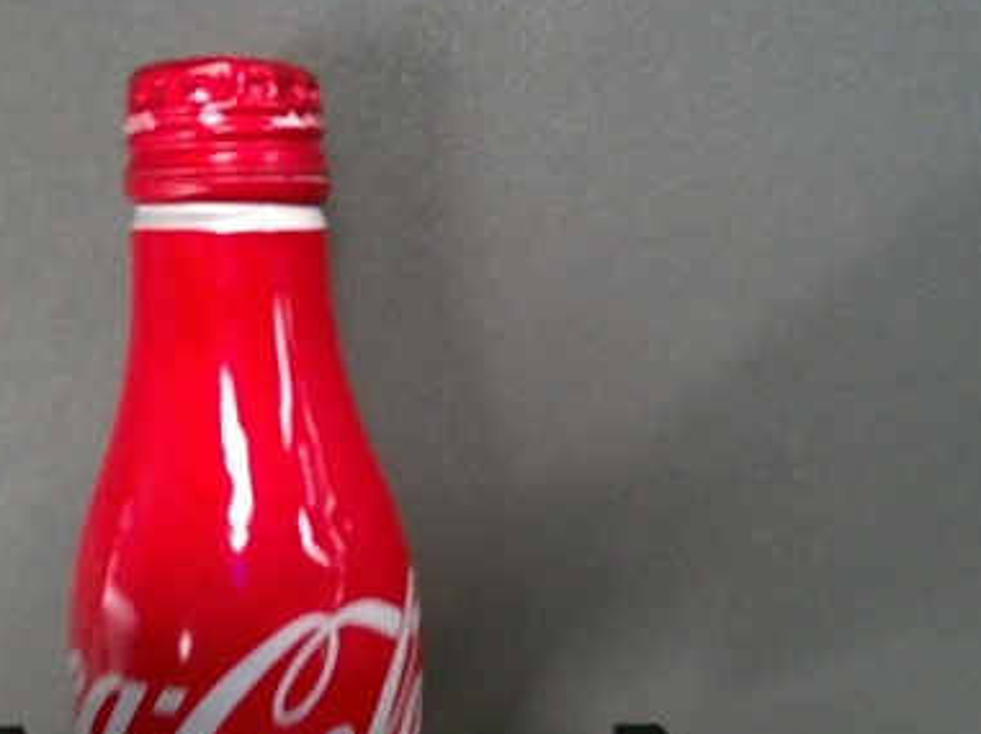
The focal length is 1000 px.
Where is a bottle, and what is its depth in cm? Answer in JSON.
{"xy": [253, 634], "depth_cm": 11.9}
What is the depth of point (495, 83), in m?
0.16
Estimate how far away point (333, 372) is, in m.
0.13
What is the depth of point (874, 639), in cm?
17.1
